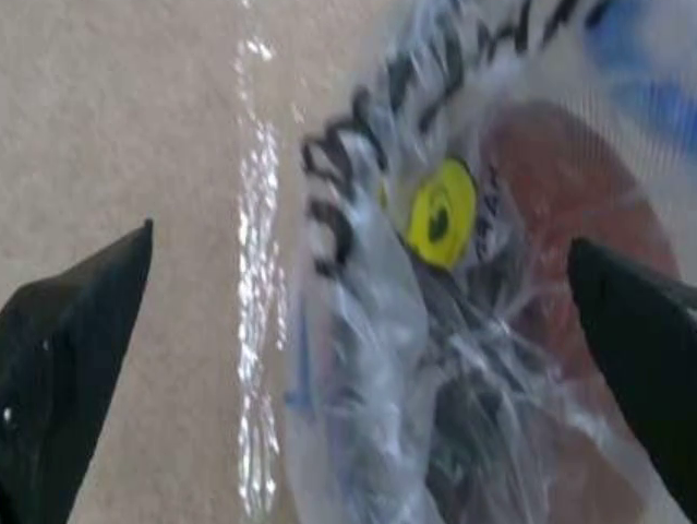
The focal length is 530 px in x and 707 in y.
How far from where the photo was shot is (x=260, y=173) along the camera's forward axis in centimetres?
46.3

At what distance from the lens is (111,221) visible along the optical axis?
439 millimetres

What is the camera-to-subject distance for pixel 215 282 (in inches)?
17.67

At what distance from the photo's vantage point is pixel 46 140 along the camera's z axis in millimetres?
437

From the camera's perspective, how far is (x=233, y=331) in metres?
0.446

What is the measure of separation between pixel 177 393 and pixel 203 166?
0.483 ft

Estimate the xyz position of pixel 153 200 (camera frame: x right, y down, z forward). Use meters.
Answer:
(-0.169, -0.040, 0.448)

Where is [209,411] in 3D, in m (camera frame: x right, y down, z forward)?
(-0.115, 0.092, 0.432)

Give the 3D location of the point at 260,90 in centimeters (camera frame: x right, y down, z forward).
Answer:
(-7.9, -11.5, 46.5)

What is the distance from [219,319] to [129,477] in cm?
11.8

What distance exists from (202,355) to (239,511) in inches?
3.91

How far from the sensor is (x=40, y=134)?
1.431 feet

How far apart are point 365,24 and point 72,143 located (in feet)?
0.882

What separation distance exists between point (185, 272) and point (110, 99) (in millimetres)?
132

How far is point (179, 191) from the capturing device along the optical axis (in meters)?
0.453

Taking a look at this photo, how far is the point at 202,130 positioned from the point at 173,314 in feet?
0.404

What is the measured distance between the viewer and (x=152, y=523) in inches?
16.21

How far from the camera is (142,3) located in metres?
0.452
